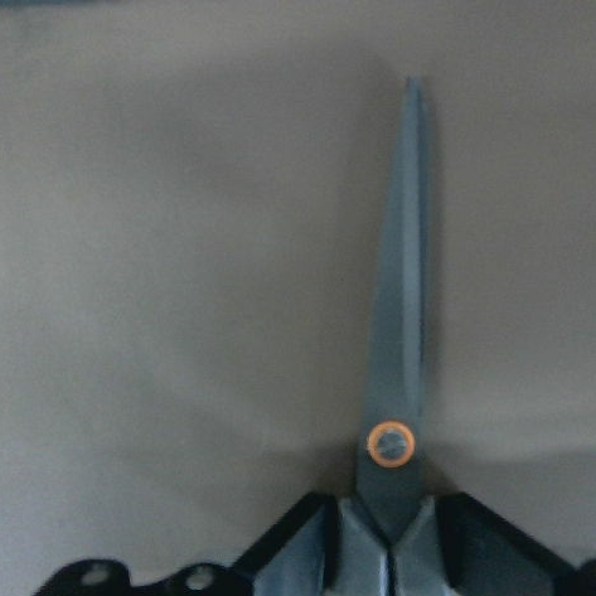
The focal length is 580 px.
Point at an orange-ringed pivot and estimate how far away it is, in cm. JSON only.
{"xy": [391, 444], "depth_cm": 13.0}
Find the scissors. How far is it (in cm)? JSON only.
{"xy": [398, 366], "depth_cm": 13.0}
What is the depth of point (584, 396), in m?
0.138
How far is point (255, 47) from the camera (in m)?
0.131
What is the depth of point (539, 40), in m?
0.130
